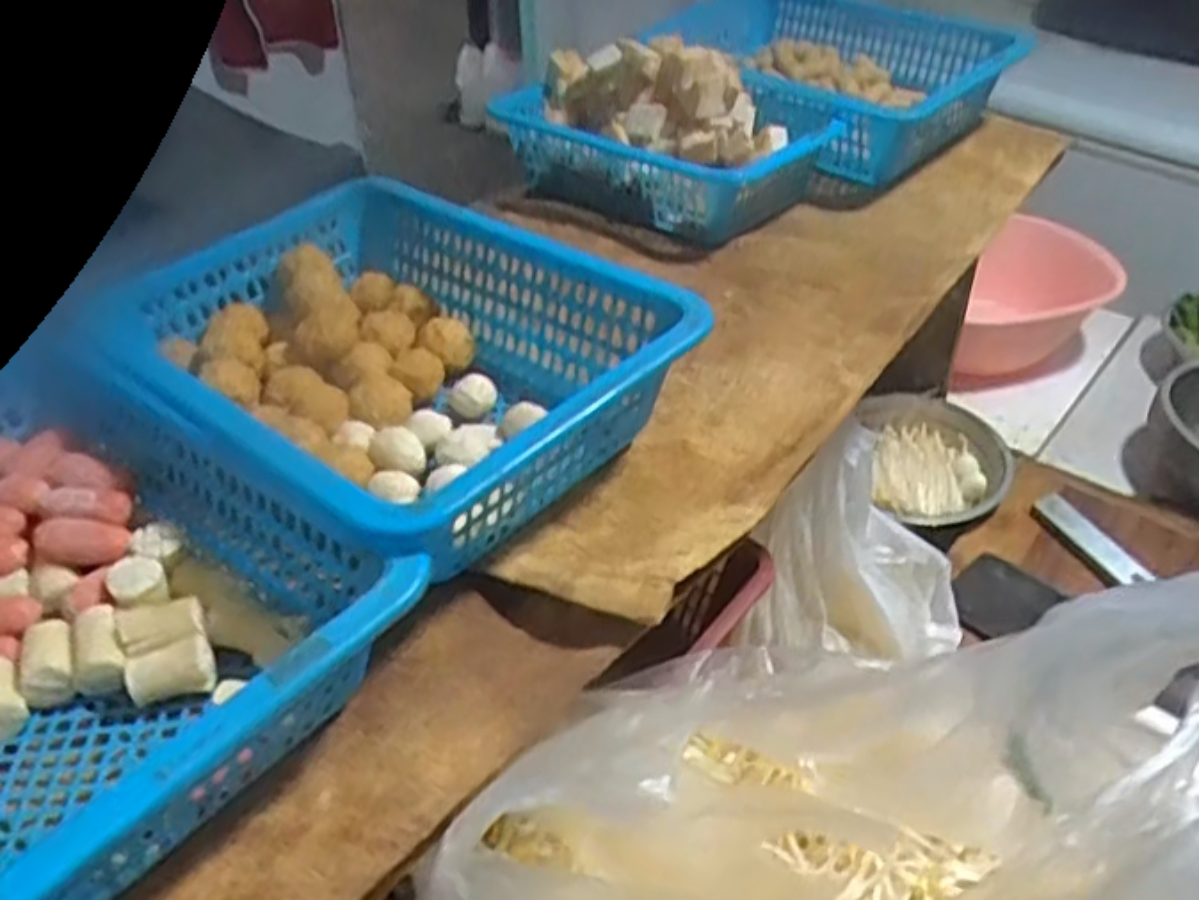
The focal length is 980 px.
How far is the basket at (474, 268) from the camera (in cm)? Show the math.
Endpoints: (88, 374), (710, 311)
Real span ≈ 32.2 cm
Span in the image = sqrt((710 - 88)^2 + (374 - 311)^2) = 625 px
Depth = focal length * real span / span in the image = 980 * 32.2 / 625 = 50.5 cm
